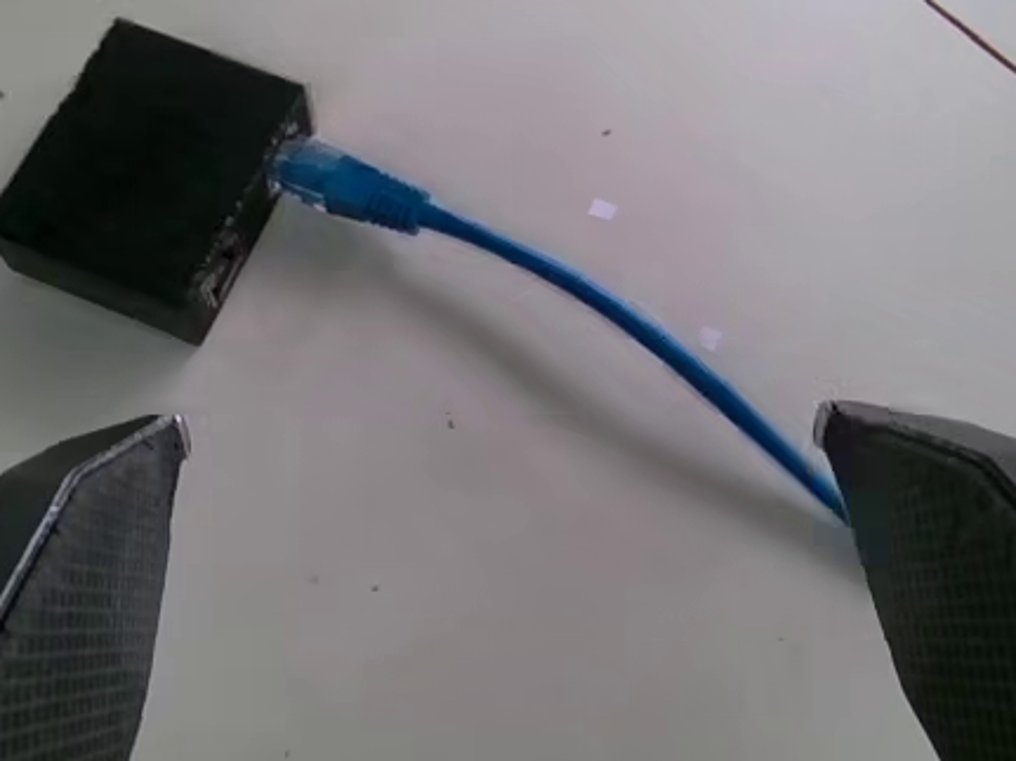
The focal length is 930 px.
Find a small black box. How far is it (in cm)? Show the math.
Location: (135, 206)
Edge pixels: (89, 297), (208, 52)
Span in the image = sqrt((208 - 89)^2 + (297 - 52)^2) = 272 px
Actual span ≈ 5.8 cm
Depth = focal length * actual span / span in the image = 930 * 5.8 / 272 = 19.8 cm
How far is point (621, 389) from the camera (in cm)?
19.8
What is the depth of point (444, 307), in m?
0.20
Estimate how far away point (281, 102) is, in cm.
19.4
